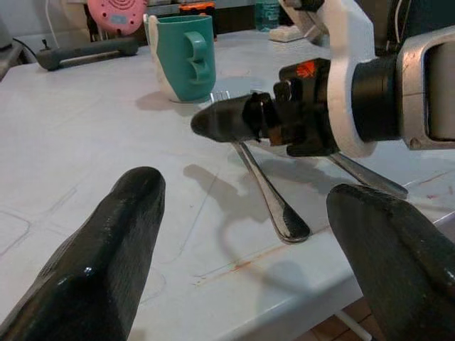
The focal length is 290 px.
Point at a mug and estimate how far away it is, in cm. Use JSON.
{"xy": [180, 40], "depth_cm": 31.7}
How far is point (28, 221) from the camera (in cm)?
20.0
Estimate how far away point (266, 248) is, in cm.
17.1
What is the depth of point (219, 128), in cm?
22.2
